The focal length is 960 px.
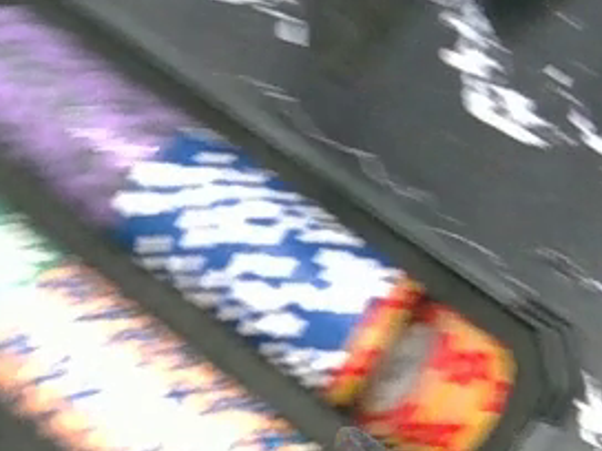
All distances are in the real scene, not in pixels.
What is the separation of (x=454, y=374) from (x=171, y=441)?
7.2 centimetres

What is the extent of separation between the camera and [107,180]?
0.830 ft

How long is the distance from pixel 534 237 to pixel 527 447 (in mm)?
96

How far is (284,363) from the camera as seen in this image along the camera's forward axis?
0.815ft

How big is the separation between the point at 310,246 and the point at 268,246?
11 millimetres

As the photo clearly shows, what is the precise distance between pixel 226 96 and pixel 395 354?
9.0 cm

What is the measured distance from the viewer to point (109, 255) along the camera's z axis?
258 mm

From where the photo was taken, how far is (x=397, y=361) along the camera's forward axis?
24.3 centimetres

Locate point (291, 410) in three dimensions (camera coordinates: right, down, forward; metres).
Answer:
(-0.003, 0.048, 0.246)

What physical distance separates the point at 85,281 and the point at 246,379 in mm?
49

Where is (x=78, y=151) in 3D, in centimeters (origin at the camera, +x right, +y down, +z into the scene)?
(-6.0, -2.0, 25.5)

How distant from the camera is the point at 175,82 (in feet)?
0.927

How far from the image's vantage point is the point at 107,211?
0.839 feet

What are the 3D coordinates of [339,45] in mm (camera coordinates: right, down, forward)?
(6, -33, 184)

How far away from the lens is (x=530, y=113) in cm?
34.4

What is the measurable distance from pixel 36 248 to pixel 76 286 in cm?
1.6

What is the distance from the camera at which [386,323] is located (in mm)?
243

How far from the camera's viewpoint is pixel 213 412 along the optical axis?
0.753 feet
